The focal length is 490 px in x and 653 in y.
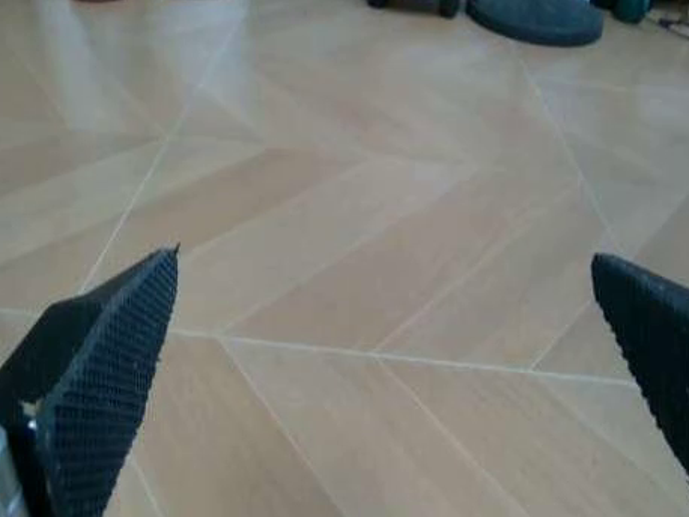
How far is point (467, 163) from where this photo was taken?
95.7 centimetres

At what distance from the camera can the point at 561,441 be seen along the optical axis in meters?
0.57

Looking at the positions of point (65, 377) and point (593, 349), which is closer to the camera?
point (65, 377)

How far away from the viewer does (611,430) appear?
581mm

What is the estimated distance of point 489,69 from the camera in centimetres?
127.0

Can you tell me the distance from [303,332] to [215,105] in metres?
0.56

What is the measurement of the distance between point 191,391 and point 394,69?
0.87 metres

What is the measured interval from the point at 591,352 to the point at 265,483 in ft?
1.48

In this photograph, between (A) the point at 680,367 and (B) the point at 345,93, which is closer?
(A) the point at 680,367

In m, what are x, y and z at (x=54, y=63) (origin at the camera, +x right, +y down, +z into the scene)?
(-0.689, -0.348, 1.132)

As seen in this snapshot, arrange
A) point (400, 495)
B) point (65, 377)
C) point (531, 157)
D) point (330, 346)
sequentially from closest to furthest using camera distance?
point (65, 377) → point (400, 495) → point (330, 346) → point (531, 157)

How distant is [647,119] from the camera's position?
1.14 m

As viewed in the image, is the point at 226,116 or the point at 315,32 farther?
the point at 315,32

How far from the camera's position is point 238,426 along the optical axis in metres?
0.55

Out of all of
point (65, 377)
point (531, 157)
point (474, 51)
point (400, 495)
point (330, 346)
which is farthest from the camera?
point (474, 51)

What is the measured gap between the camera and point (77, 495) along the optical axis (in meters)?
0.08

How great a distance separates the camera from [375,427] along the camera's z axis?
561 millimetres

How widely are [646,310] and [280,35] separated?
1.34 meters

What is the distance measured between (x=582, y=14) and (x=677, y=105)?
1.307 ft

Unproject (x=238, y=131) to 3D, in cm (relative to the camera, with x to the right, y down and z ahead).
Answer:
(-21.3, -19.3, 97.5)

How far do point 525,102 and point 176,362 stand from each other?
92.6cm

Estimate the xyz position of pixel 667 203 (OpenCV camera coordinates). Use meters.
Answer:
(0.601, -0.077, 0.909)

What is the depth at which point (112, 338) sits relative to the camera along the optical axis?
8.8 cm
